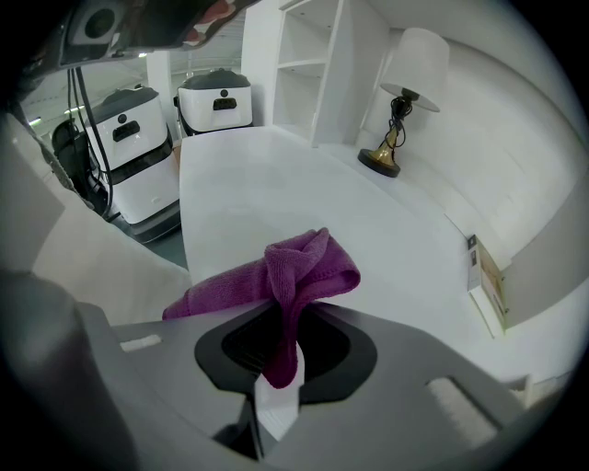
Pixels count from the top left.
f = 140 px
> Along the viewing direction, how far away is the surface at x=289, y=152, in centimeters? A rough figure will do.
34
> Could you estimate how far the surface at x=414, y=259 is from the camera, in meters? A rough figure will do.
0.17
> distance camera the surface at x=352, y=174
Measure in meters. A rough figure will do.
0.31
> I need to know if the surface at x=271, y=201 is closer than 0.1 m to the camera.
no
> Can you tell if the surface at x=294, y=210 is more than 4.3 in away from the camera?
yes
